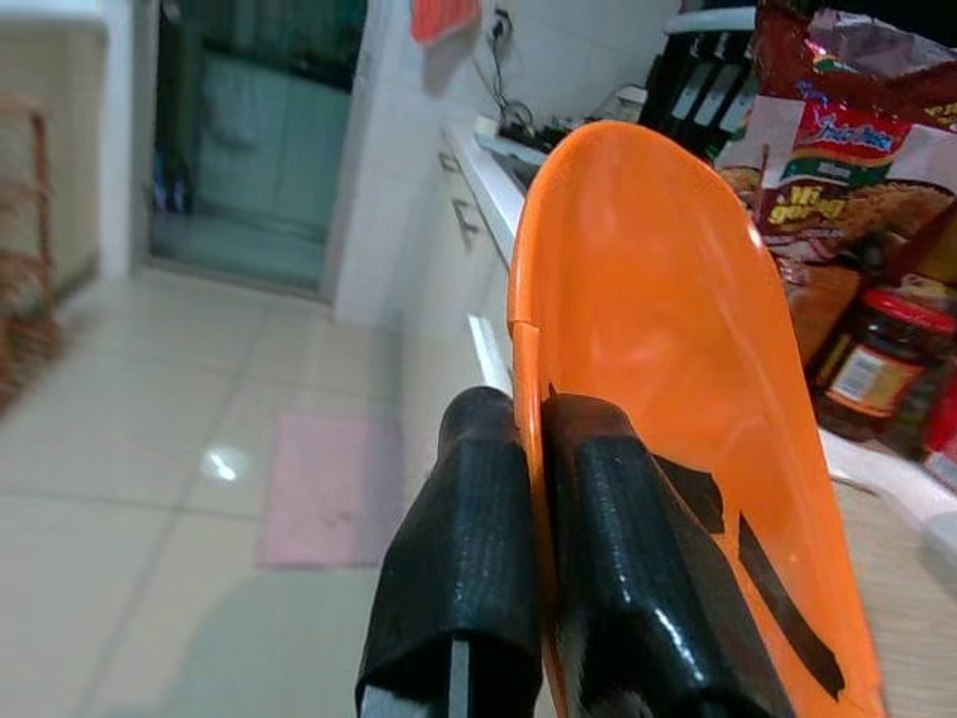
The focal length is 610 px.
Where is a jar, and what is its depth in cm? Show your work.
Pixel: (894, 337)
Edges: (842, 434), (917, 304)
Span in the image = sqrt((917 - 842)**2 + (434 - 304)**2) = 150 px
Physical span ~ 11.0 cm
Depth = focal length * physical span / span in the image = 610 * 11.0 / 150 = 44.7 cm
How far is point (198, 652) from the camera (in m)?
0.969
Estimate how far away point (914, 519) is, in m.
0.388
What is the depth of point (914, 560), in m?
0.341
